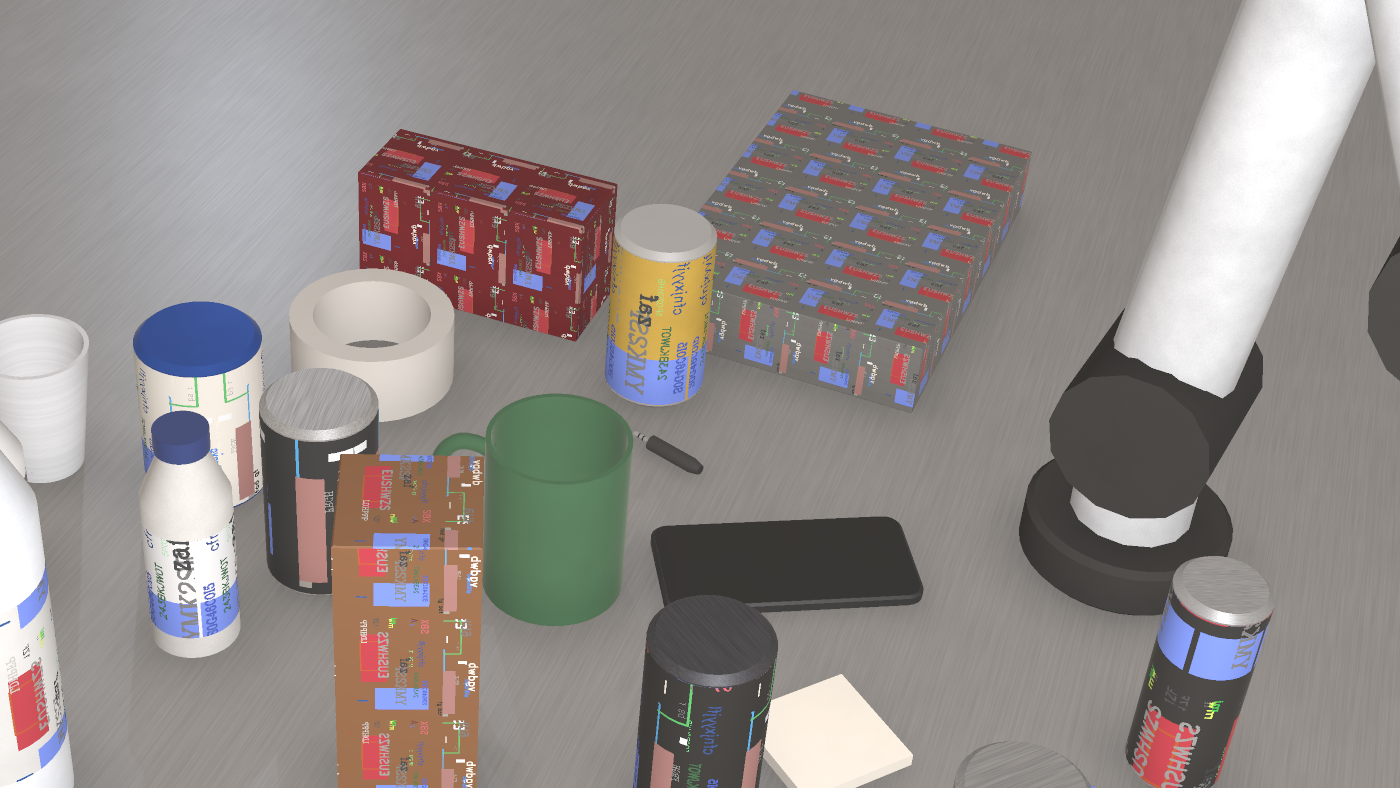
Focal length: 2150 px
How far is the spot at pixel (324, 585) from where the picture was taken, in m?
1.24 meters.

How far is the can located at (308, 467) from where the picture was taken, in m?
1.18 meters.

How far is the box located at (490, 231) from where the picture was taken, in m?
1.44 meters.

How far is the tile located at (830, 738) from where the picture was taken, in m?
1.18 meters.

How far is the spot at pixel (878, 547) from where the picture was taken, in m?
1.31 meters.

How far is the spot at pixel (358, 633) from where the picture was taken, in m?
1.02 meters.

how far the tile located at (830, 738) from the spot at pixel (493, 21)
Answer in m.
0.87 meters.

